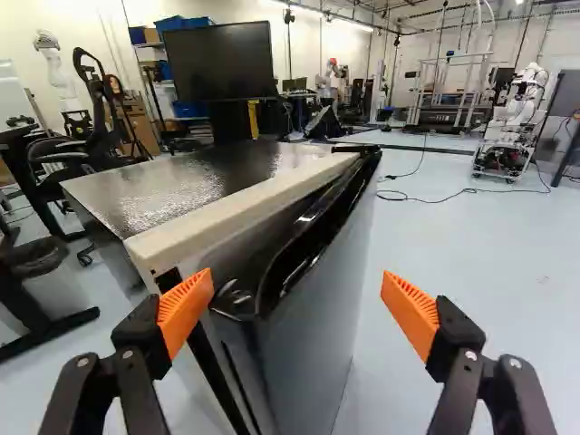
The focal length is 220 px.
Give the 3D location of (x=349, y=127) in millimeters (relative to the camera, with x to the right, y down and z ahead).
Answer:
(1360, -2664, 5811)

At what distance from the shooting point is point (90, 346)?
0.92m

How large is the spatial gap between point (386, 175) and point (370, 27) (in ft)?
25.62

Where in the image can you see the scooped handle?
(304,248)

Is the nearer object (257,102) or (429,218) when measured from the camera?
(429,218)

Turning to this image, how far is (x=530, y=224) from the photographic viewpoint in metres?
1.69

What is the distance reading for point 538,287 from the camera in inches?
44.91

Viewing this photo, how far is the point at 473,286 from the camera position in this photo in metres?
1.16

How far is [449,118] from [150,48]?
20.115 feet

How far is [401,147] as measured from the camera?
4.21 m

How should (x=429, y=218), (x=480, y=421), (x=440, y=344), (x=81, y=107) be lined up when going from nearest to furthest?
(x=440, y=344) < (x=480, y=421) < (x=429, y=218) < (x=81, y=107)

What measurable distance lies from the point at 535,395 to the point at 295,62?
26.043ft

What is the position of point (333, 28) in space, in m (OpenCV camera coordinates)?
(1.060, -6.125, 6.601)

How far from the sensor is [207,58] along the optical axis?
328.2 cm

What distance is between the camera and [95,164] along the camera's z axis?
3.913ft

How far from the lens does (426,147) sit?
4.06 m

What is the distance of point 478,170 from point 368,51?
778.2 centimetres

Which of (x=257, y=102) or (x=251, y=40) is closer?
(x=251, y=40)
